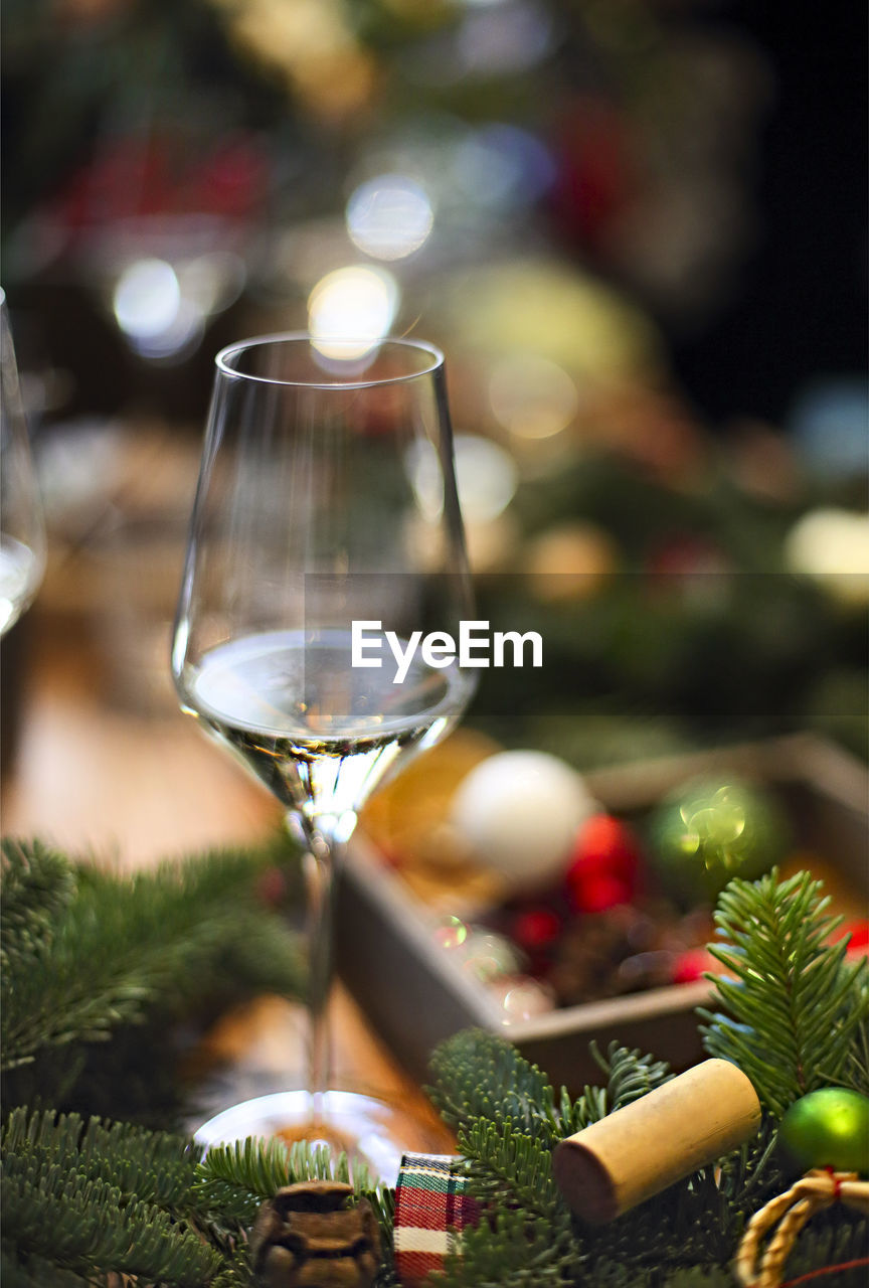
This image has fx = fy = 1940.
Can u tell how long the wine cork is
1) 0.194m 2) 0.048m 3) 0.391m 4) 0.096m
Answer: 2
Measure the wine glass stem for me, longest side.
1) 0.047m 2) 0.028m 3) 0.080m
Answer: 3
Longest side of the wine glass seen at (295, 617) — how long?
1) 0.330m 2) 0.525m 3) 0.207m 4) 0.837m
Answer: 3
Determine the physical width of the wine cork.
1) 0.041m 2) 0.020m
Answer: 2
